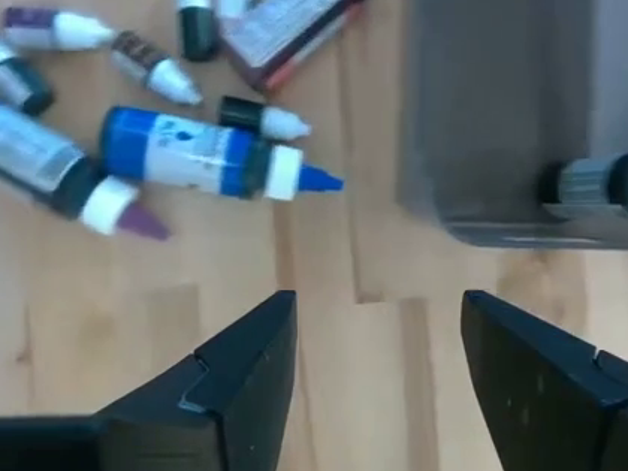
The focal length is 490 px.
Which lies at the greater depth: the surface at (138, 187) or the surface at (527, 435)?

The surface at (138, 187)

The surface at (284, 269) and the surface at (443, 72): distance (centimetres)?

Roughly 14.6 cm

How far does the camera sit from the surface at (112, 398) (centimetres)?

Roughly 27.0 cm

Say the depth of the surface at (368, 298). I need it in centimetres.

Roughly 28.1 cm

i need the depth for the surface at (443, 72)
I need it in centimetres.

Roughly 27.9 cm

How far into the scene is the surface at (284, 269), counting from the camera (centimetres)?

Roughly 27.6 cm

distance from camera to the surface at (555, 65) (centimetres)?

Roughly 28.6 cm

